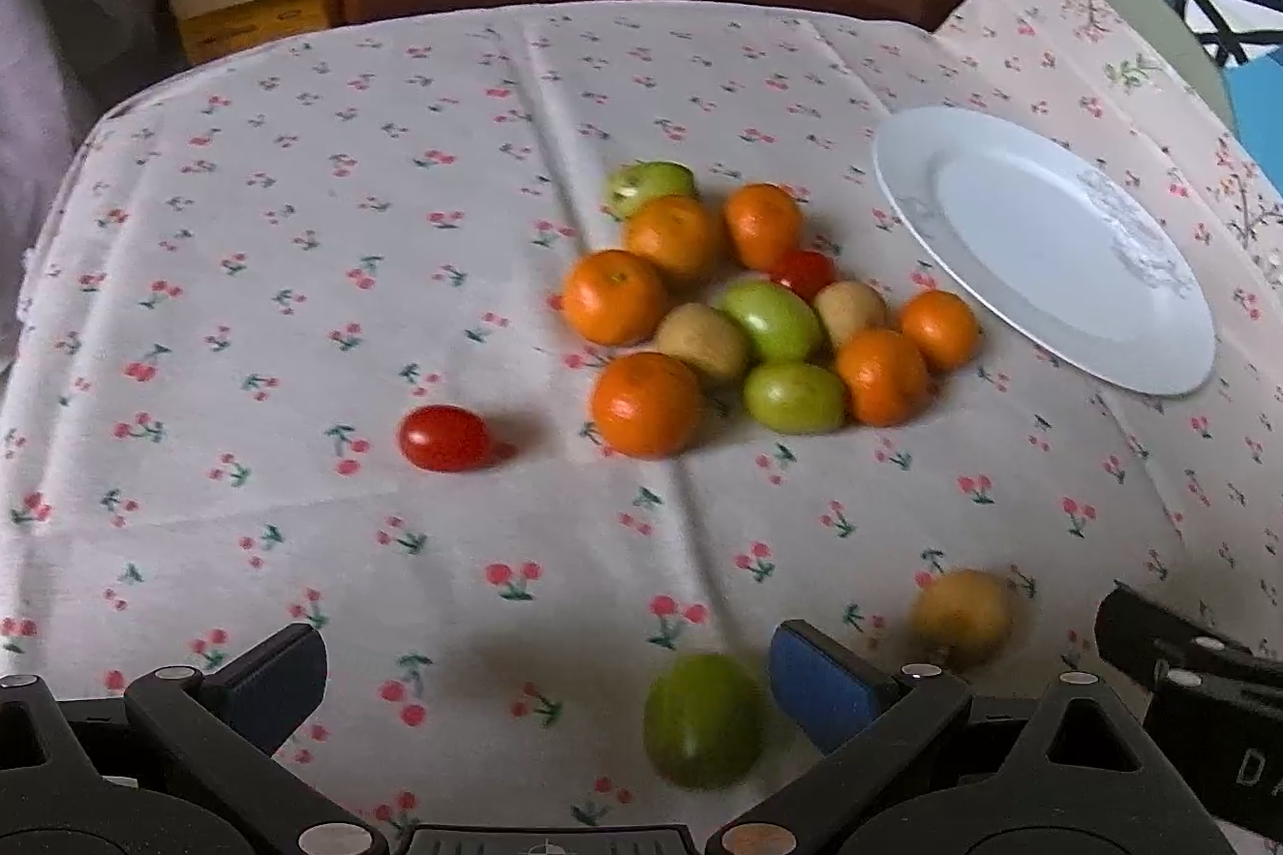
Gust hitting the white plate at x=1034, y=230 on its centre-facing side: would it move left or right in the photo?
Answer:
right
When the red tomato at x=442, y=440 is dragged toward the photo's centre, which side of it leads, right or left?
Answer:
right
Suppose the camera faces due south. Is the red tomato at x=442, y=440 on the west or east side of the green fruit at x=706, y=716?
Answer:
east
